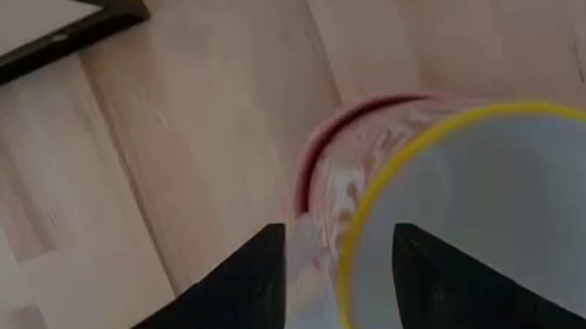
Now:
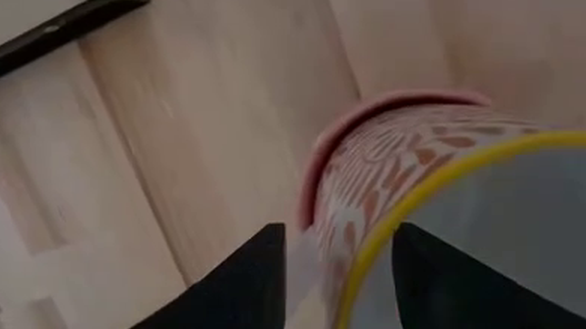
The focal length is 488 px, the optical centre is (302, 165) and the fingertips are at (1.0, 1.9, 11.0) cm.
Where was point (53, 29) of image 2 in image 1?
[61, 38]
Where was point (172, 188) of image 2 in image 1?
[164, 196]
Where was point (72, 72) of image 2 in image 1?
[72, 84]
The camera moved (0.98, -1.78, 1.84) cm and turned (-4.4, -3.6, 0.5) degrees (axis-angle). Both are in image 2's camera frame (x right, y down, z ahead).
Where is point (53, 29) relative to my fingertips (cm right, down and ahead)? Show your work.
In image 1: (61, 38)
Lens distortion: small
Corrected for the turn = (61, 38) rotated by (4.4, 3.6, -0.5) degrees = (92, 3)
Shift in x = 92 - 53 = 39 px
Pixels from centre = 92 - 302 = -210 px
Depth = (focal length * move right - pixels from centre * move ahead) / shift = (488 * 0.98 - (-210) * 1.84) / 39 = (478.24 - (-386.4)) / 39 = 864.64 / 39 = 22.2 cm
Right of the camera = (x - centre x) * depth / focal length = (53 - 302) * 22.2 / 488 = -11.3 cm
Down from the camera = (y - centre y) * depth / focal length = (29 - 165) * 22.2 / 488 = -6.2 cm
From the fingertips = (right, down, depth) - fingertips = (-11.3, -6.2, 22.2) - (1.0, 1.9, 11.0) = (-12.3, -8.1, 11.2) cm
Between the fingers? no
